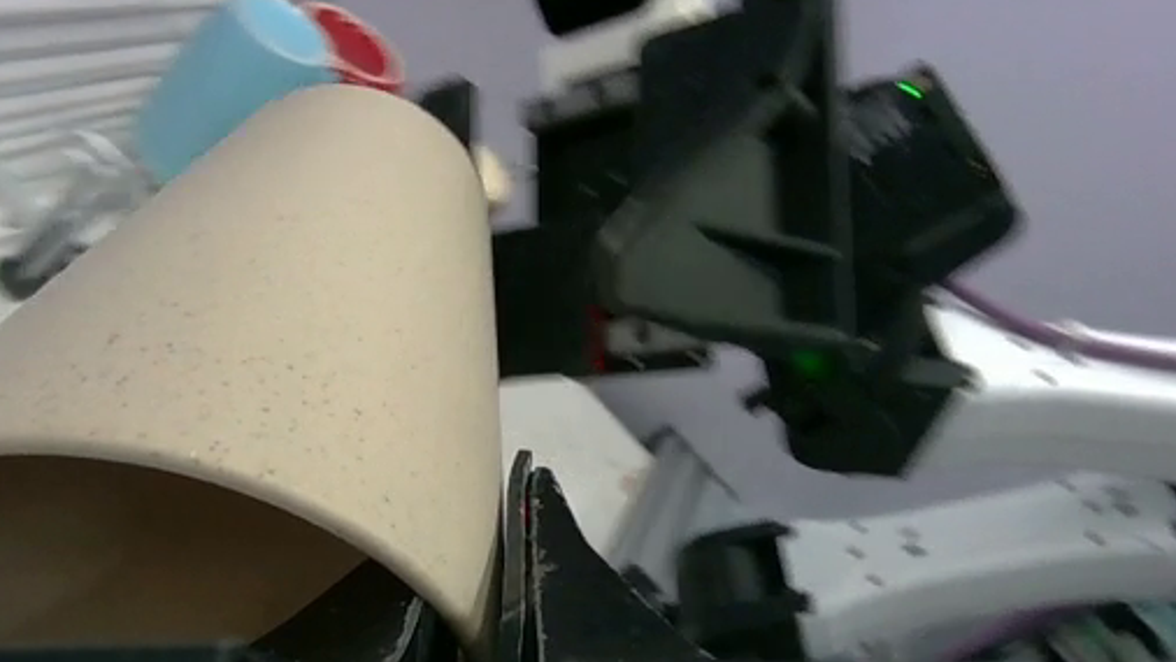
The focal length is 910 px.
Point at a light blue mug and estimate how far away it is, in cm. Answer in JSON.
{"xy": [254, 52], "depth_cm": 46.0}
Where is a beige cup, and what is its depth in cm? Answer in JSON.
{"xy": [242, 403], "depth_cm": 9.3}
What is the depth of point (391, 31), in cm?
77.1
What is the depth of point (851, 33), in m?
0.66
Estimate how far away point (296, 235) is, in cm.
12.4
